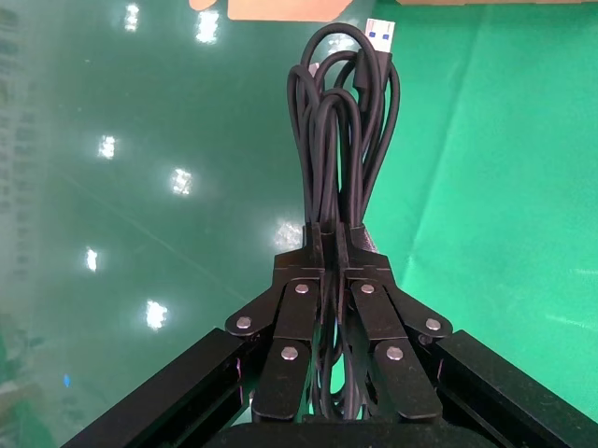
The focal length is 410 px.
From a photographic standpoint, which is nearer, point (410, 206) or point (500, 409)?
point (500, 409)

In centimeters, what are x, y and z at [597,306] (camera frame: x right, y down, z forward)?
(22.3, 6.2, 29.6)

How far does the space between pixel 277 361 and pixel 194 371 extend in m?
0.018

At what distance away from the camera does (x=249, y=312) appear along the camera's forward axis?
0.113 meters

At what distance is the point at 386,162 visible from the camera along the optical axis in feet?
1.295

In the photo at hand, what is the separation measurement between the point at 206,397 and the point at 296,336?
0.99 inches

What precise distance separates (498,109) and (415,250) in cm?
14.1

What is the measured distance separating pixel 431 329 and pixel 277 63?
1.353 feet

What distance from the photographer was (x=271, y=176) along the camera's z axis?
1.546 ft

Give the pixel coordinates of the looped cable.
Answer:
(343, 121)

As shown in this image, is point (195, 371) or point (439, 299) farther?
point (439, 299)

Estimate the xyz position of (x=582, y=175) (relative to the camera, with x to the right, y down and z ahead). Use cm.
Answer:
(21.2, -3.7, 29.8)

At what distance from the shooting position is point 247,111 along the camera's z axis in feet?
1.596

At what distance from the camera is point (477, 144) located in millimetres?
343

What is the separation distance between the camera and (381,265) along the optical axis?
0.137 m

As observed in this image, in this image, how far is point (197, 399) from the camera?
0.290ft

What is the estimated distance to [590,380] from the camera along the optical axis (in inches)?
11.87
